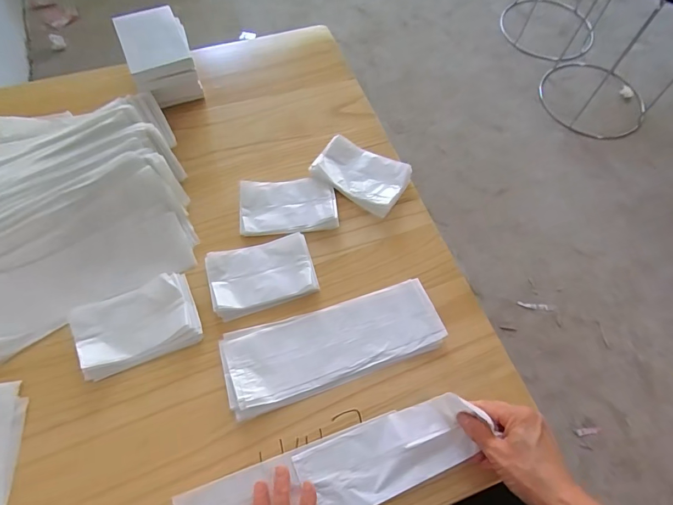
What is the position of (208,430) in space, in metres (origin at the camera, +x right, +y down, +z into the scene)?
(-0.139, 0.193, 0.450)

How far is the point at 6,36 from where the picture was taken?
1180mm

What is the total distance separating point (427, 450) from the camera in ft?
1.442

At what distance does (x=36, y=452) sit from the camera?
1.393 ft

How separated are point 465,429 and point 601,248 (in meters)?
0.854

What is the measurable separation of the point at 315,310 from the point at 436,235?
0.630 feet

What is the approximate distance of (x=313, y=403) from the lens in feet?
1.523

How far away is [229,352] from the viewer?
482 millimetres

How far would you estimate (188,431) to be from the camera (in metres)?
0.448

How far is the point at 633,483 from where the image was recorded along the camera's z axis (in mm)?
839

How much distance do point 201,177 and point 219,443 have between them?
0.349 metres

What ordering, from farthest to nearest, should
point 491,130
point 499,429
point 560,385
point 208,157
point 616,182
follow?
point 491,130
point 616,182
point 560,385
point 208,157
point 499,429

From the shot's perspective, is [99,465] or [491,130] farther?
[491,130]

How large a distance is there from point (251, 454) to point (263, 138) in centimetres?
43.0

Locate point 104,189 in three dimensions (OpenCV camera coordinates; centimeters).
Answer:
(-28.3, -7.7, 50.6)

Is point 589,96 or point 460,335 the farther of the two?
point 589,96

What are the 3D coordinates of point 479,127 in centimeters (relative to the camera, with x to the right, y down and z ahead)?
(46.8, -40.9, 135.9)

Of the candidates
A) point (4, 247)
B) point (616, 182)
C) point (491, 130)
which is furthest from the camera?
point (491, 130)

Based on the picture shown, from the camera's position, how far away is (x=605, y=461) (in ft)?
2.775

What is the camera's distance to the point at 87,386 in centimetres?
46.2

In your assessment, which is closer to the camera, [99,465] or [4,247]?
[99,465]

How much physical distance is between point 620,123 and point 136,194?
1399mm

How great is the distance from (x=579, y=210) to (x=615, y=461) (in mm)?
610
